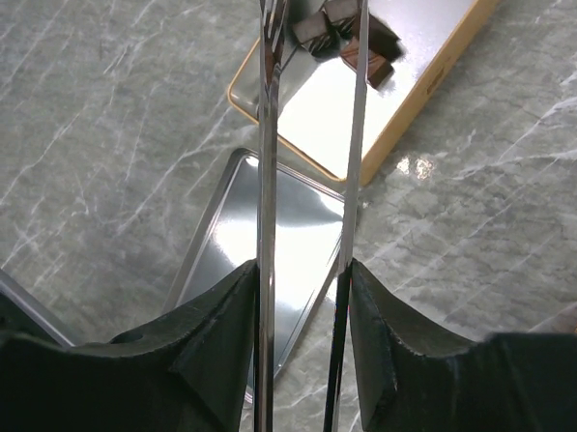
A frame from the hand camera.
1. How far would the fingers have to move in a straight line to touch the dark chunk near (314, 35)?
I estimate 203 mm.
2. How far is the tray near (310, 210) in front of your fingers, counting only the direction they point?
121 mm more.
